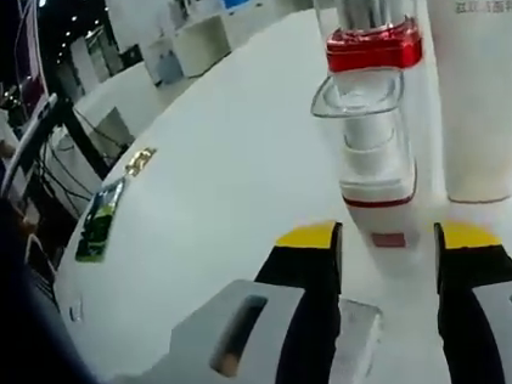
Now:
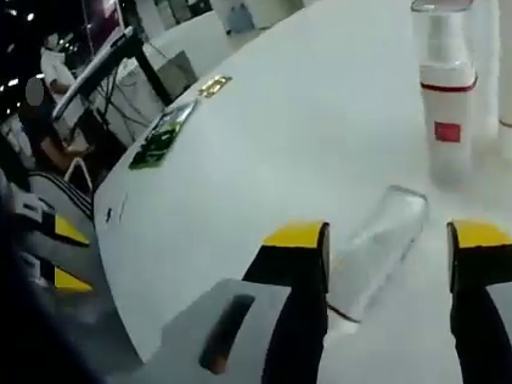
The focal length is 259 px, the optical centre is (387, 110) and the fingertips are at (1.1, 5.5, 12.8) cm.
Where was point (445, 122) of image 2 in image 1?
[384, 232]
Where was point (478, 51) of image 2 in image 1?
[413, 131]
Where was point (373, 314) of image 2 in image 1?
out of view
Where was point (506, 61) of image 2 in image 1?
[452, 135]
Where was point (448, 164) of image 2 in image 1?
[395, 263]
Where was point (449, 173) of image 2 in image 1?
[398, 271]
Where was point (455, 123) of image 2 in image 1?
[396, 232]
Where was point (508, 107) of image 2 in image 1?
[460, 186]
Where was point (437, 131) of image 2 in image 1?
[375, 240]
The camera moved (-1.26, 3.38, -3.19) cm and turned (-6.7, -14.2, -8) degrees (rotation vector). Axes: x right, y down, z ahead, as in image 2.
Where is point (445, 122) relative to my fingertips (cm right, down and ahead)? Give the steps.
Match in image 1: (384, 232)
Lens distortion: too large to triangulate
Estimated depth: about 13.4 cm
Right of the camera = (x - centre x) * depth / focal length = (445 - 387) * 13.4 / 259 = 3.0 cm
Down from the camera = (y - centre y) * depth / focal length = (122 - 110) * 13.4 / 259 = 0.6 cm
Offset = (right, down, depth) - fingertips = (3.0, 0.6, 13.4) - (1.1, 5.5, 12.8) = (1.9, -4.9, 0.6) cm
Is that point where the fingertips would close? no
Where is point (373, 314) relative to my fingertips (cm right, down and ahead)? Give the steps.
Match in image 1: out of view, so can't triangulate
Estimated depth: about 10.8 cm
Right of the camera: about -0.8 cm
Down from the camera: about 11.2 cm
Offset = (right, down, depth) - fingertips = (-0.8, 11.2, 10.8) - (1.1, 5.5, 12.8) = (-1.9, 5.7, -2.0) cm
Is that point where the fingertips would close? no
